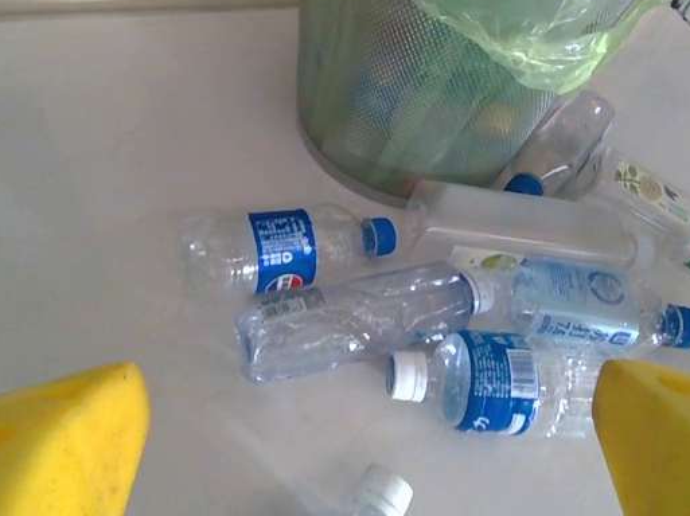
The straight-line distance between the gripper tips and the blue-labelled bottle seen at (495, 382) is 25.3 cm.
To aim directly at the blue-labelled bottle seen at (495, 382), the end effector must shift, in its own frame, down.
